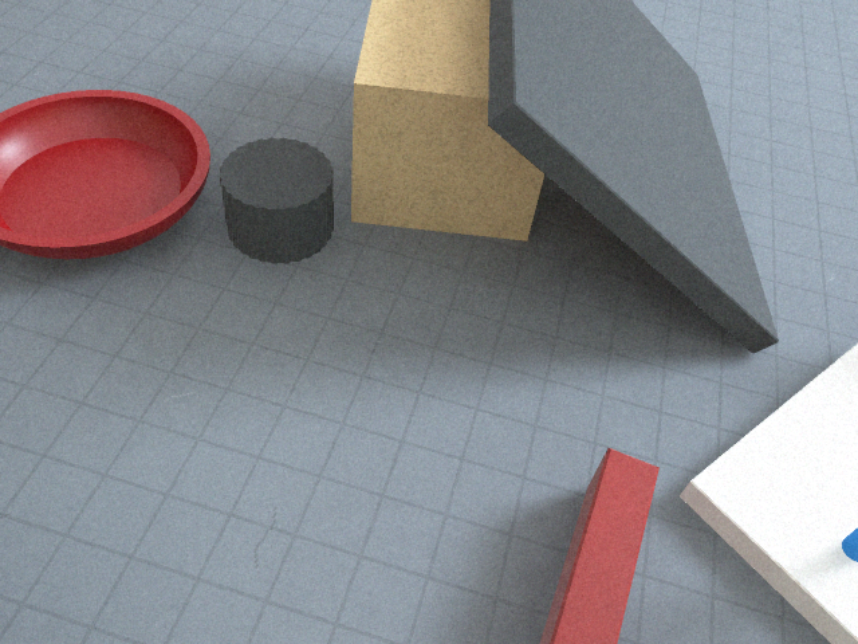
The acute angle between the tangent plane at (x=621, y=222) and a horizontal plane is 90 degrees.
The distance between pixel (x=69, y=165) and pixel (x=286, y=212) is 100 mm.
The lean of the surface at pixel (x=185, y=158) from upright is 38 degrees.
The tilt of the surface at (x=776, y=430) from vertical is 90 degrees.
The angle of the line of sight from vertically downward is 41 degrees.
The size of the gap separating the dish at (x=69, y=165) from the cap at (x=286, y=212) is 7 mm.
